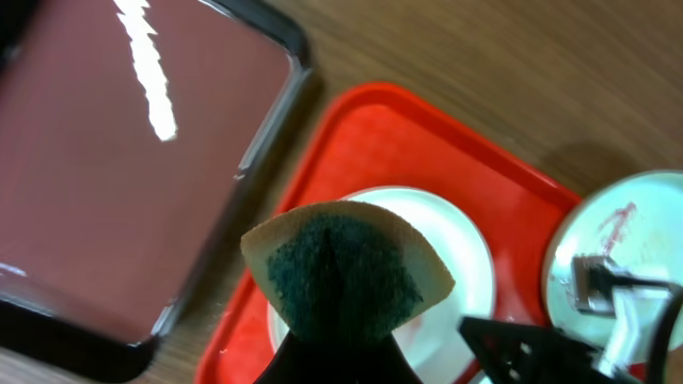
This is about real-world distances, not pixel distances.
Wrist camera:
The straight-line distance between the point at (367, 284) and the point at (629, 315) is 0.241m.
The depth of the point at (541, 36) minus the depth of the point at (353, 259) comes out to 0.230m.
Going straight from the point at (353, 259) to the point at (541, 36) covers 0.327m.
The depth at the point at (77, 78) is 0.237m.
